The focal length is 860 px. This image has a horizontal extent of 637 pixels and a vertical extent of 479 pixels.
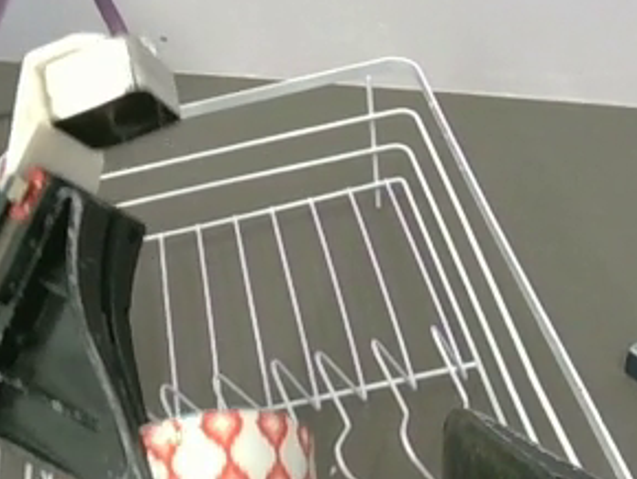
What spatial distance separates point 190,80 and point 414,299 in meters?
0.380

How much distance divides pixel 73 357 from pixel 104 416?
25 mm

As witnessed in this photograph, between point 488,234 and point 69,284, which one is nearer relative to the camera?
point 69,284

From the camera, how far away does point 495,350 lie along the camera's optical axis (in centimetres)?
57.7

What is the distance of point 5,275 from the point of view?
30.4 centimetres

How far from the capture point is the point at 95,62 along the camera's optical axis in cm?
32.1

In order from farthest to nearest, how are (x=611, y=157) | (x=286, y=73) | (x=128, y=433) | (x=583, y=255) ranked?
(x=286, y=73), (x=611, y=157), (x=583, y=255), (x=128, y=433)

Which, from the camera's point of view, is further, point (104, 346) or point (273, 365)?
point (273, 365)

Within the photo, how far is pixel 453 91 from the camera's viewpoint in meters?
0.802

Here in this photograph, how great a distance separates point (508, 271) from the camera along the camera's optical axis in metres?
0.630

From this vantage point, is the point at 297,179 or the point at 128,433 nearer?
the point at 128,433

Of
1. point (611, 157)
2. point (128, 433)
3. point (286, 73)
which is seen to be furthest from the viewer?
point (286, 73)

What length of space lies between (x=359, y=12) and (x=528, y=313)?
0.324 meters

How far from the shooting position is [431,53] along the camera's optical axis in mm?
785

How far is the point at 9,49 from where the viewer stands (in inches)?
37.11

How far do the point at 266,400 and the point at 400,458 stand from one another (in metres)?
0.097

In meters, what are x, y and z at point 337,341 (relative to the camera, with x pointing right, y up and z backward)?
(0.012, -0.071, -0.596)

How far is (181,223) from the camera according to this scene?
709 mm

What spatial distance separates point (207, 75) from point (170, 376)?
389 mm

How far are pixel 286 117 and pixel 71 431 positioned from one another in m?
0.532

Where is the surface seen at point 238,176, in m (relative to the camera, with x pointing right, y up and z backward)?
(-0.070, 0.053, -0.745)

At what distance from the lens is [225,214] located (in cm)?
71.0

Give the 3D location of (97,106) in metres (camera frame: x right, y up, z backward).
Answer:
(-0.083, 0.050, -0.320)
